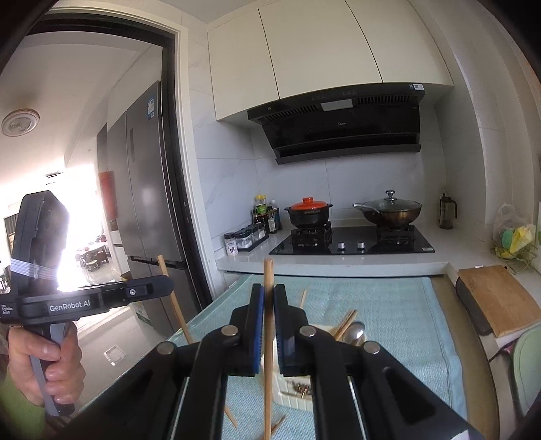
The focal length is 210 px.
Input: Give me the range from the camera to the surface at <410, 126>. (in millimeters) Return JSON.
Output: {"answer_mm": 781}
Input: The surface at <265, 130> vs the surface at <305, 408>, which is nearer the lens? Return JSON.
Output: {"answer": "surface at <305, 408>"}
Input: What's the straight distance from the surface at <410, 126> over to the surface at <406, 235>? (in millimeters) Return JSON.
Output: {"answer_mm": 576}
